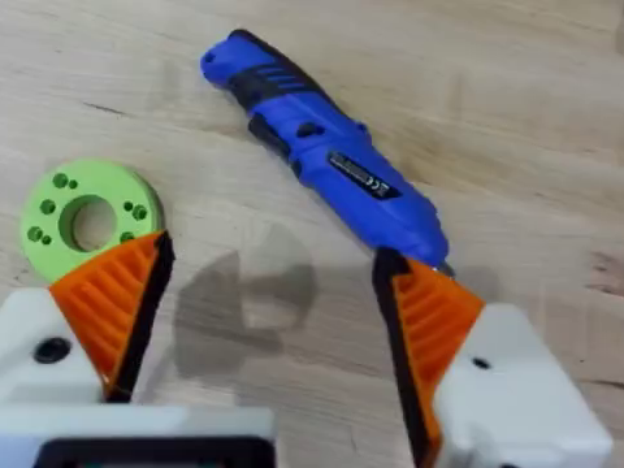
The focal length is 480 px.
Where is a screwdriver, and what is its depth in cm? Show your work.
Pixel: (323, 137)
Edge pixels: (303, 183), (362, 124)
Size in pixels = √((362 - 303)² + (183 - 124)²) = 83 px
True size ≈ 5.3 cm
Depth = focal length · true size / size in pixels = 480 · 5.3 / 83 = 30.7 cm
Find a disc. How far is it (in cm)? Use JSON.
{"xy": [89, 221], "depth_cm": 32.5}
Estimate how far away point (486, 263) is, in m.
0.32
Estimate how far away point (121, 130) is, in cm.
33.8
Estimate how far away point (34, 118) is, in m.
0.34
